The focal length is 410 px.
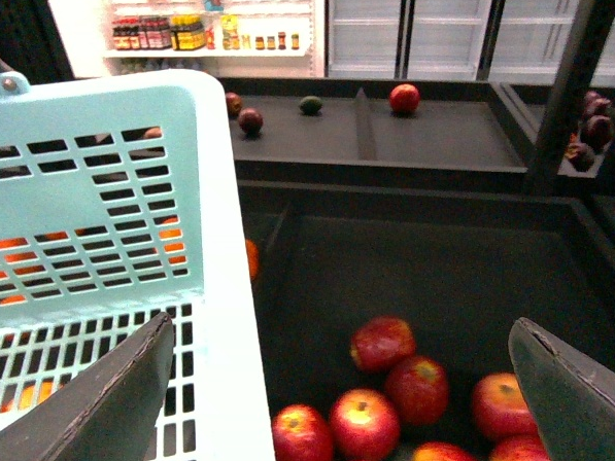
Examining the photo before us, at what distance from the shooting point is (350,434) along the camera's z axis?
450 mm

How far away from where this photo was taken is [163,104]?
0.885ft

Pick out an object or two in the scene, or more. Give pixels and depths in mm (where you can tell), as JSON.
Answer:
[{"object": "pale turquoise basket", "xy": [112, 192], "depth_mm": 315}, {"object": "dark bin", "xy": [441, 266]}, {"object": "dark shelf", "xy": [441, 136]}, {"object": "lone red fruit", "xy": [406, 97], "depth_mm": 1227}, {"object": "avocado", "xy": [311, 106]}]

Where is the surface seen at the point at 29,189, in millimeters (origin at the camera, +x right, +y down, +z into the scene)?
(-198, -29, 289)

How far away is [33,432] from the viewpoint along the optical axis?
62 mm

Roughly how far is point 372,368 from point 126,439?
0.518 metres

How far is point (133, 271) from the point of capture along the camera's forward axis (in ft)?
1.124

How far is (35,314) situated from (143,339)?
1.123 ft

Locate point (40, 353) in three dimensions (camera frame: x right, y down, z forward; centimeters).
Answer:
(-22.5, 10.4, 34.0)

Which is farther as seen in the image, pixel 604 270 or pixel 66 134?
pixel 604 270

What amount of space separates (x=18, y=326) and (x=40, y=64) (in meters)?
0.611

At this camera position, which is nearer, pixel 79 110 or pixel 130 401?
pixel 130 401

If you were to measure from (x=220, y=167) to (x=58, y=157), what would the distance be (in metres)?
0.140

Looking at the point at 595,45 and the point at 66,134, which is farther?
the point at 595,45

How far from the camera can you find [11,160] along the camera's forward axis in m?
0.277

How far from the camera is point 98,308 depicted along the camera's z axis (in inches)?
14.25

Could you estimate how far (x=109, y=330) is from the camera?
1.144ft

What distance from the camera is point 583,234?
30.54 inches
